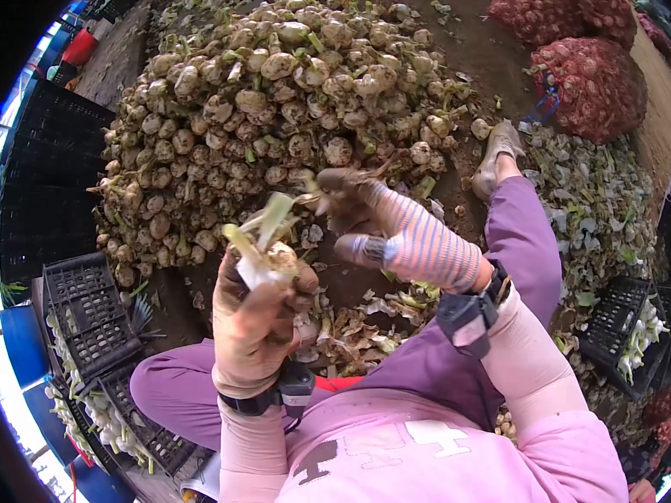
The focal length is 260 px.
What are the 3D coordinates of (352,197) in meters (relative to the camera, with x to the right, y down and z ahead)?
(0.014, -0.048, 0.228)

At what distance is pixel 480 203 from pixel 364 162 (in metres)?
0.30

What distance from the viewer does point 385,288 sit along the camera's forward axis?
57.3cm

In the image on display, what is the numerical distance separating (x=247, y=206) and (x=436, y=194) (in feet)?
1.47

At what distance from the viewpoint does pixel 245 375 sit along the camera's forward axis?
0.18 meters

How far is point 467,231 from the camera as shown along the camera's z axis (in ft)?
1.83

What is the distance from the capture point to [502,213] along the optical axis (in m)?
0.36

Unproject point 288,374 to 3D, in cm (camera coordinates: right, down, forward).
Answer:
(-4.7, 11.7, 22.4)

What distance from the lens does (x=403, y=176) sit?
0.54 m

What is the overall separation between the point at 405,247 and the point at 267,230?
0.10m

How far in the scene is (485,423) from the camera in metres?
0.25

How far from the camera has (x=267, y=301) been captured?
0.535ft

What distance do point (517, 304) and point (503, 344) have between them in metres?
0.04

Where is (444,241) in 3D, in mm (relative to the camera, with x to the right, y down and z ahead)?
(88, -8, 196)

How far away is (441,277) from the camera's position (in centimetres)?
19.9

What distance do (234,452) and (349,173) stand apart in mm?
330

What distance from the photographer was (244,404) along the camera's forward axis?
20.5 centimetres

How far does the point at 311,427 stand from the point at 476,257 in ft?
0.92
